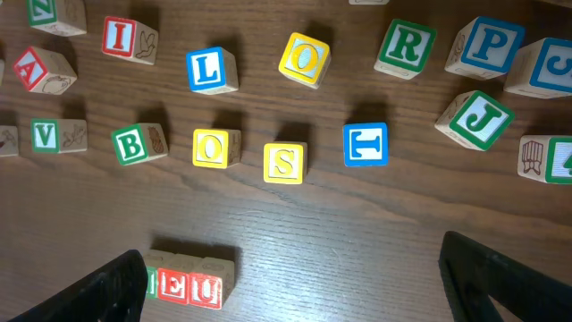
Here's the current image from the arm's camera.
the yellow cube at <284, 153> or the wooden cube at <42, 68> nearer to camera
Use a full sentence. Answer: Depth-wise, of the yellow cube at <284, 153> and the wooden cube at <42, 68>, the nearer is the yellow cube.
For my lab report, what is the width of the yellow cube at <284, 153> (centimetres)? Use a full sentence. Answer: In reality, the yellow cube at <284, 153> is 3.2 centimetres wide.
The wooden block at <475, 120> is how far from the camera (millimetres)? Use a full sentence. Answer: Looking through the camera, the wooden block at <475, 120> is about 191 millimetres away.
